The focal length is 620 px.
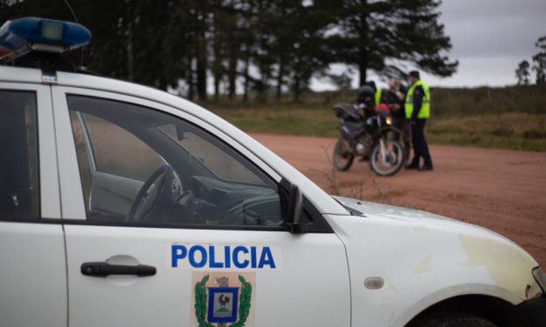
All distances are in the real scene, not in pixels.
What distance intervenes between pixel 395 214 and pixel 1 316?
1.85 metres

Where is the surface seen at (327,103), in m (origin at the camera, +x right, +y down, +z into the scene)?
(3.87, -4.20, 43.78)

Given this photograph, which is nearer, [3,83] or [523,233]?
[3,83]

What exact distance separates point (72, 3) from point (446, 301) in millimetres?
2870

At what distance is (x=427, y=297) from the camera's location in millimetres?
2699

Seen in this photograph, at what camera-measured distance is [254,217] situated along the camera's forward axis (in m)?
2.75

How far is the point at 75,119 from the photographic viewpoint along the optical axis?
2.54 meters

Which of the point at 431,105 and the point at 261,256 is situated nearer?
the point at 261,256

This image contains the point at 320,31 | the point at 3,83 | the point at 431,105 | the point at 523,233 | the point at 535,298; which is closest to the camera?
the point at 3,83

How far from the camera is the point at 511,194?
9359 millimetres

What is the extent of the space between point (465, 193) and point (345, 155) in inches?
132

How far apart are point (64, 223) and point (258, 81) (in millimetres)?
54469

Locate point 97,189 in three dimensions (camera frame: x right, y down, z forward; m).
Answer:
(-0.80, 0.12, 2.84)

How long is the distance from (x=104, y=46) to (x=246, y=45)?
41963mm

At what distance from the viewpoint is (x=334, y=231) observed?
8.89ft

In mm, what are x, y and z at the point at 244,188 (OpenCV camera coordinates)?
(-137, 118, 2959)

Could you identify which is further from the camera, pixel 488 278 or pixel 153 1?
pixel 153 1

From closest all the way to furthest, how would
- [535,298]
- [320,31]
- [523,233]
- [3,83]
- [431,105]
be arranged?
[3,83] → [535,298] → [523,233] → [431,105] → [320,31]

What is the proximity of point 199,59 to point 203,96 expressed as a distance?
6.13 metres

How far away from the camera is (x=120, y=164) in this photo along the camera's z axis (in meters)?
3.03

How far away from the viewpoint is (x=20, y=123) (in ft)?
8.21

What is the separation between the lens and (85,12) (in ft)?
14.4

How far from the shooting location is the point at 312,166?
42.3ft
